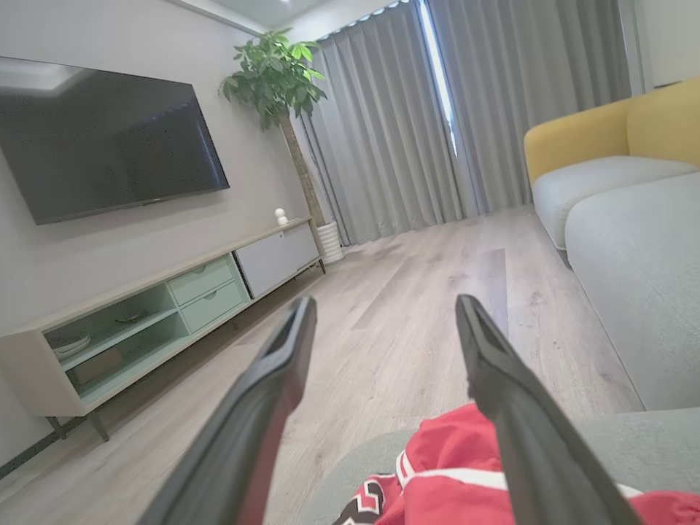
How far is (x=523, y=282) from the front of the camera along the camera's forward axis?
5.257 feet

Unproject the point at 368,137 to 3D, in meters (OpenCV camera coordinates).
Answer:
(0.196, -1.269, 3.668)

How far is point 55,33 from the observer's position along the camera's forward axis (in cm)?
188.9

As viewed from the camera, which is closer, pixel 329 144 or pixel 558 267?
pixel 558 267

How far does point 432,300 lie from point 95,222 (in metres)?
1.736

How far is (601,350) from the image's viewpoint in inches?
38.15

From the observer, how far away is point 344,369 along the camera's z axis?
54.37 inches

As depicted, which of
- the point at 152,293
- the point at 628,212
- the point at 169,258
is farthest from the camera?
the point at 169,258

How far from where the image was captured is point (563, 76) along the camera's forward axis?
2882mm

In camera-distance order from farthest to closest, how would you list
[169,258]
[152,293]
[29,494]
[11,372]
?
[169,258] > [152,293] > [11,372] > [29,494]

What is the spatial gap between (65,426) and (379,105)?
11.023 ft

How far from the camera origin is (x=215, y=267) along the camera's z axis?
2061 mm

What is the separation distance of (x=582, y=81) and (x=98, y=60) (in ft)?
11.314

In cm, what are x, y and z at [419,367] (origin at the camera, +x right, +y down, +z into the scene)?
(24.5, 37.0, 121.9)

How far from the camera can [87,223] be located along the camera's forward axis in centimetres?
185.1

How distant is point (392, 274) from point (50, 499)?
1.921 metres

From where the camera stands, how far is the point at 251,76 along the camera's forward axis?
293.4cm

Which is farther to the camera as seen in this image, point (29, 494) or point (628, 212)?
point (29, 494)

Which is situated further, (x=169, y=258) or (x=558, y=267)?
(x=169, y=258)

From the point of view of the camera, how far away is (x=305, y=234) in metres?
2.911

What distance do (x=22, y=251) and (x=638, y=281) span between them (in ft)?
7.143

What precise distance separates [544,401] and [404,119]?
3.735 m

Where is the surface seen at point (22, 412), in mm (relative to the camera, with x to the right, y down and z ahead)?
(-1344, 615, 1492)
